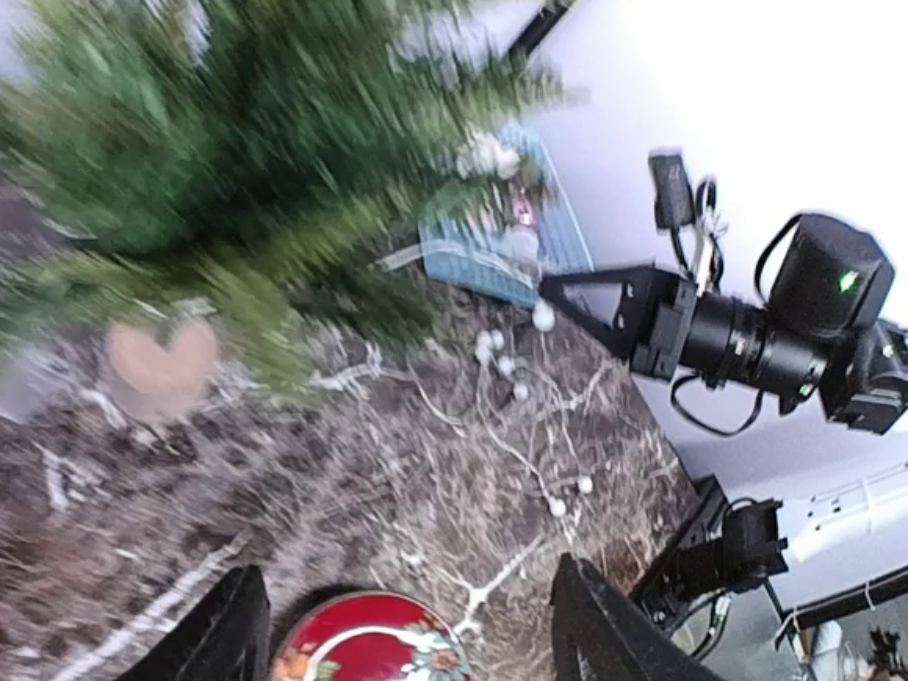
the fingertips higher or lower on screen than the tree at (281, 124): Lower.
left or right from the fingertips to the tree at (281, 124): Left.
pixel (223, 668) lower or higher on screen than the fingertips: Lower.
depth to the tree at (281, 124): 15.2 cm.
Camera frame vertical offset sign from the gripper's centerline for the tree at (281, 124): Up.
